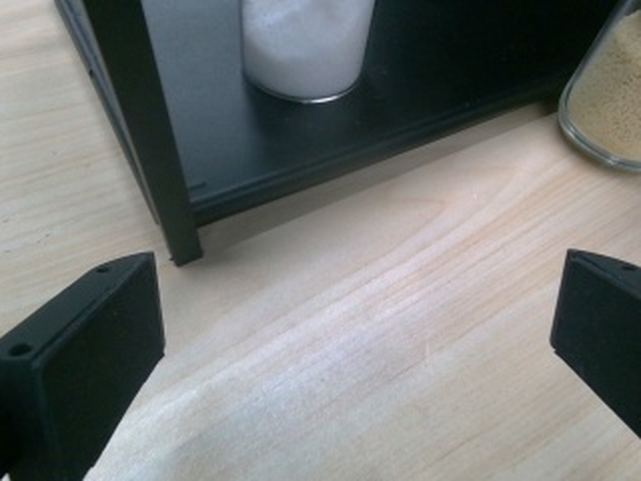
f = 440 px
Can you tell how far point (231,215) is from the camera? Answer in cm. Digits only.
17.3
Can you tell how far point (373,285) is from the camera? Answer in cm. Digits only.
16.4
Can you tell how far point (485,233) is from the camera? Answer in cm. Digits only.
18.3
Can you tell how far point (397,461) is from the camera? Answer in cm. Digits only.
13.1
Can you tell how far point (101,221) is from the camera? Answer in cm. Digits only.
17.0
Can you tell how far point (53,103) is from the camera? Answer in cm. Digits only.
20.7
